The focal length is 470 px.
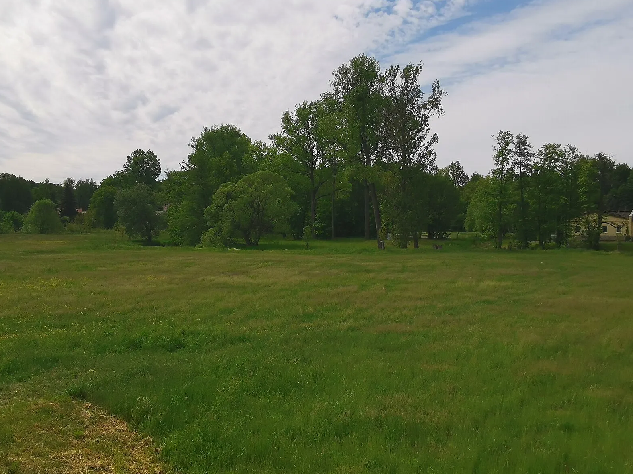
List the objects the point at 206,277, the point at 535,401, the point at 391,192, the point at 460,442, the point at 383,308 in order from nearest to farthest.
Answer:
1. the point at 460,442
2. the point at 535,401
3. the point at 383,308
4. the point at 206,277
5. the point at 391,192

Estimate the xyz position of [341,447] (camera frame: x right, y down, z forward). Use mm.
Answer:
(341, 2874, 6475)

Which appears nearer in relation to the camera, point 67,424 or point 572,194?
point 67,424

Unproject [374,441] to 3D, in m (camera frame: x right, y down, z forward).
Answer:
(0.82, 2.86, 6.64)

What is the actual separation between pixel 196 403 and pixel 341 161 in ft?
191

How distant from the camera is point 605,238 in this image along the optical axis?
7279 centimetres

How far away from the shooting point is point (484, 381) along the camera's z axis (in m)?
9.12

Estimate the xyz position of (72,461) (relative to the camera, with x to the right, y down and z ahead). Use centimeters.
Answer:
(-312, 286, 608)

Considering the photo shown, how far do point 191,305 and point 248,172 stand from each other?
56.4 m

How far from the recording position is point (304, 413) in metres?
7.52

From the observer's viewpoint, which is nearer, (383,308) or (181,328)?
(181,328)

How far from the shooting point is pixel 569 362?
10.3m

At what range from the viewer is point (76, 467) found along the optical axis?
5949mm

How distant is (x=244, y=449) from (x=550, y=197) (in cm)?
5563

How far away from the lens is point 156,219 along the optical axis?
70.6m

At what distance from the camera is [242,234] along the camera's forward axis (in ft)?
183

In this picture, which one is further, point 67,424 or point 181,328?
point 181,328

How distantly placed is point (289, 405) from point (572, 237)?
185 ft

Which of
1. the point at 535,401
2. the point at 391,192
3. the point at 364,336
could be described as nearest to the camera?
the point at 535,401

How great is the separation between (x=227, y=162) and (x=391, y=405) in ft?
208

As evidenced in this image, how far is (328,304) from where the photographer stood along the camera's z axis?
1766 centimetres

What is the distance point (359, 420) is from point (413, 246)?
46581 millimetres

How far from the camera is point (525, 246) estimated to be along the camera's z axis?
54091 millimetres
